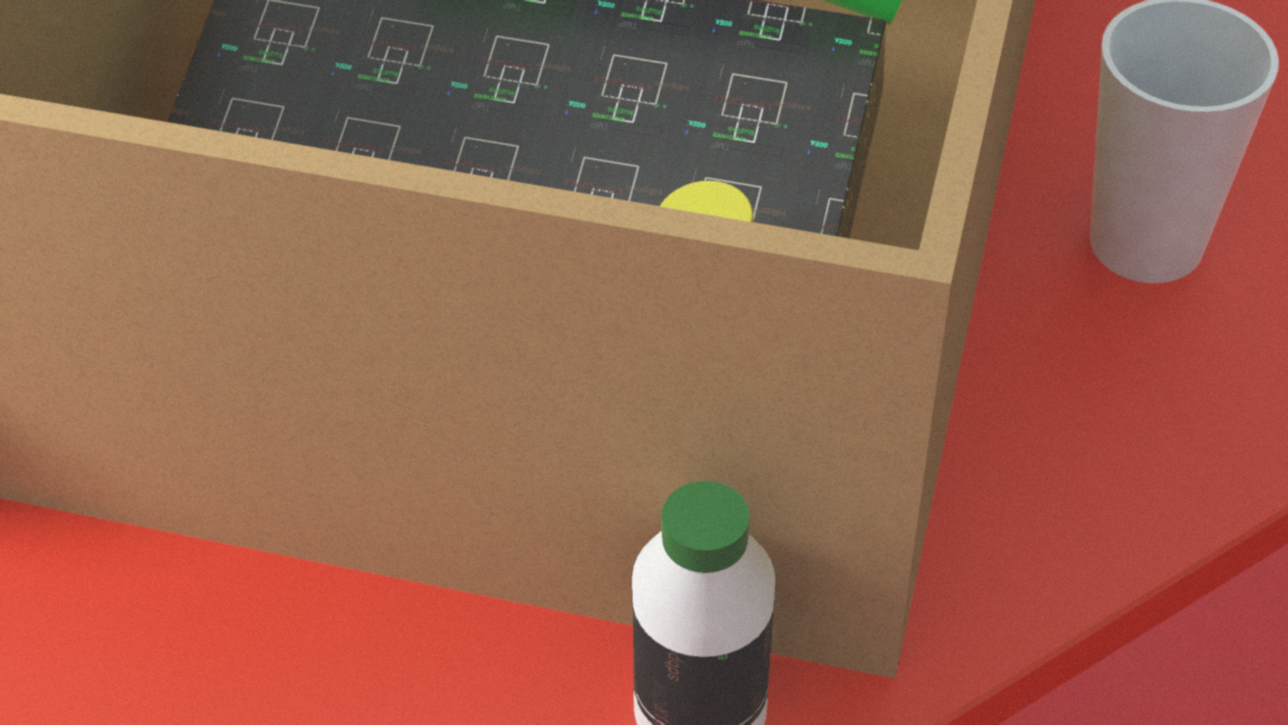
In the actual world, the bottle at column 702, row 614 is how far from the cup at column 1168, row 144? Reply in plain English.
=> The direct distance between the bottle at column 702, row 614 and the cup at column 1168, row 144 works out to 307mm.
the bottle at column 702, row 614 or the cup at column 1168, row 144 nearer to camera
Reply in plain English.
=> Of the bottle at column 702, row 614 and the cup at column 1168, row 144, nearest the camera position is the bottle.
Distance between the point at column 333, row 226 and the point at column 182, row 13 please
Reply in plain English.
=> Measured point to point, the point at column 333, row 226 and the point at column 182, row 13 are 353mm apart.
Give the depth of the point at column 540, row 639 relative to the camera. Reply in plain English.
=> The point at column 540, row 639 is at a depth of 889mm.
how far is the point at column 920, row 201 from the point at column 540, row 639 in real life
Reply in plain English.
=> As the crow flies, the point at column 540, row 639 to the point at column 920, row 201 is 293mm.
